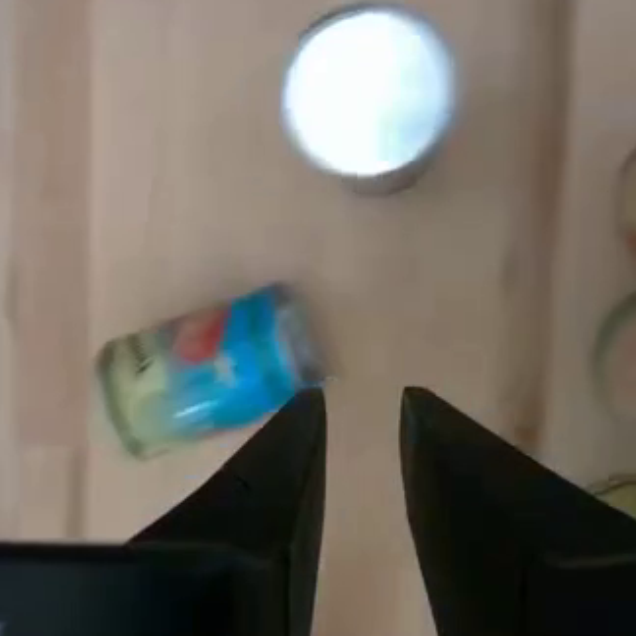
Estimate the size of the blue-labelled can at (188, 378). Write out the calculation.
Real size ≈ 10.5 cm
Endpoints: (107, 407), (311, 336)
Apparent size = √((311 - 107)² + (407 - 336)²) = 216 px
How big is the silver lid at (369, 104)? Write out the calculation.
Real size ≈ 6.6 cm
Endpoints: (369, 6), (369, 179)
Apparent size = 179 - 6 = 173 px
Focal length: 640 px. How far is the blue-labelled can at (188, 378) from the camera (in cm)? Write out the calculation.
Distance = focal length × real size / apparent size = 640 × 10.5 / 216 = 31.1 cm
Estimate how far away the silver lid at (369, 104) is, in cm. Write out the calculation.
Distance = focal length × real size / apparent size = 640 × 6.6 / 173 = 24.4 cm
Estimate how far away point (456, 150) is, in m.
0.334
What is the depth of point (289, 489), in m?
0.069
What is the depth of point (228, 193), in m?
0.354
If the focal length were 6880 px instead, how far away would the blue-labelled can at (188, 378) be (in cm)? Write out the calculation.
Distance = focal length × real size / apparent size = 6880 × 10.5 / 216 = 334.4 cm
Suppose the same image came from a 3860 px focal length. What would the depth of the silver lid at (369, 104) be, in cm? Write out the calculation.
Distance = focal length × real size / apparent size = 3860 × 6.6 / 173 = 147.3 cm
